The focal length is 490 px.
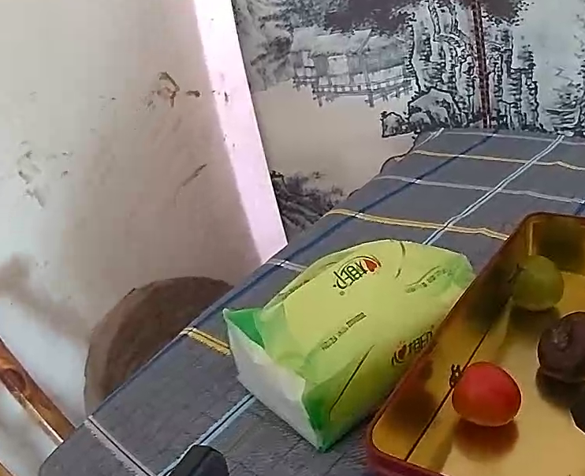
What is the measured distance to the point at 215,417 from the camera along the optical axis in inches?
11.14

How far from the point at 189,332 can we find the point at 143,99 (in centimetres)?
68.1

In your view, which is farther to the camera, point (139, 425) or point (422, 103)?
point (422, 103)

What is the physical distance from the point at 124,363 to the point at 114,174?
1.134ft

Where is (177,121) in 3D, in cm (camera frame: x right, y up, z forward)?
(-25.0, 24.6, 99.2)

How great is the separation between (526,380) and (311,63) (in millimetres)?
795

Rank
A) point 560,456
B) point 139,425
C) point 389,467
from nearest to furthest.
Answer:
1. point 389,467
2. point 560,456
3. point 139,425

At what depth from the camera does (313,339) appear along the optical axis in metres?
0.24

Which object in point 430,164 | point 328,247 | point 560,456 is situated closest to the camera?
point 560,456

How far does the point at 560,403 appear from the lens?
216mm

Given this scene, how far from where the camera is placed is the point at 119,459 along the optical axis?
269mm

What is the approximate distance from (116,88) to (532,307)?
84.3 cm

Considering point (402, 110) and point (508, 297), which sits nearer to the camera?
point (508, 297)

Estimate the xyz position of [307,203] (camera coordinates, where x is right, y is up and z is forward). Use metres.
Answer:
(0.031, 0.076, 1.078)

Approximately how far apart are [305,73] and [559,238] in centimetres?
71.5

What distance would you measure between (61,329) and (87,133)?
0.35m

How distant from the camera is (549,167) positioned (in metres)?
0.53

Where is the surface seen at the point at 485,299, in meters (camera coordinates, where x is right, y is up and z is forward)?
(0.113, -0.035, 0.268)

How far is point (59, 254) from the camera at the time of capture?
0.81 meters

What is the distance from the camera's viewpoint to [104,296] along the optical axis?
2.915ft

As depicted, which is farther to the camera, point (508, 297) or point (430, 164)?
point (430, 164)

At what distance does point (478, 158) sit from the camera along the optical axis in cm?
60.6

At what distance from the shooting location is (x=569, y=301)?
28.9 centimetres
